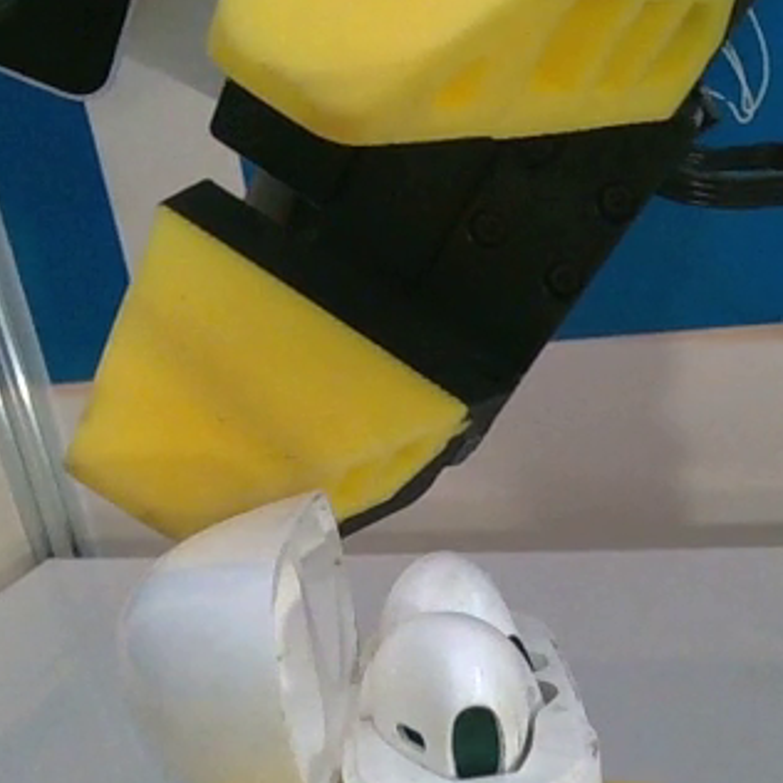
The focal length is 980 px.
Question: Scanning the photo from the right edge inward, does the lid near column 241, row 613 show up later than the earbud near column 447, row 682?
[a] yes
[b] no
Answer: a

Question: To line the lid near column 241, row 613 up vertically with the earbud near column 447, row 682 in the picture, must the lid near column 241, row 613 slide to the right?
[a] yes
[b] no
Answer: a

